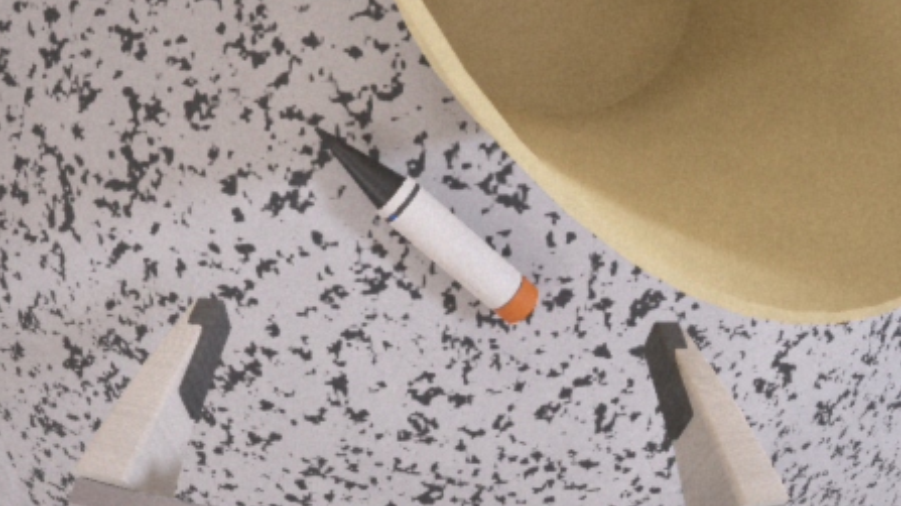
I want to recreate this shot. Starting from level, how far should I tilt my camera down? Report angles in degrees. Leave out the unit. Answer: 70
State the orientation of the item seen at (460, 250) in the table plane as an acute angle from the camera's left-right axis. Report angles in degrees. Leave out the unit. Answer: 43
